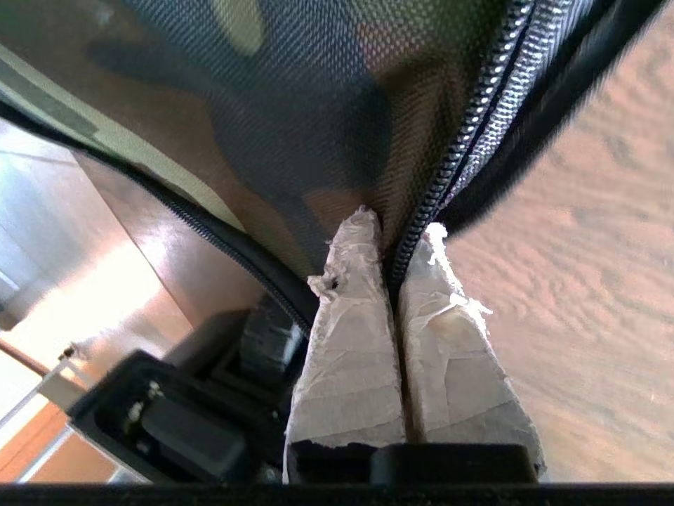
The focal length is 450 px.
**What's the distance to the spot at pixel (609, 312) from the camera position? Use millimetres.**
329 mm

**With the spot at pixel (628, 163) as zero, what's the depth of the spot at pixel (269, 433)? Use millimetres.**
85 mm

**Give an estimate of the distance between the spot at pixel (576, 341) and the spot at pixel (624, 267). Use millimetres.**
97 mm

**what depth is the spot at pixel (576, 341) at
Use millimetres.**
369 mm

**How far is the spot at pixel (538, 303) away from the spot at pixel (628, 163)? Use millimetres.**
143 mm

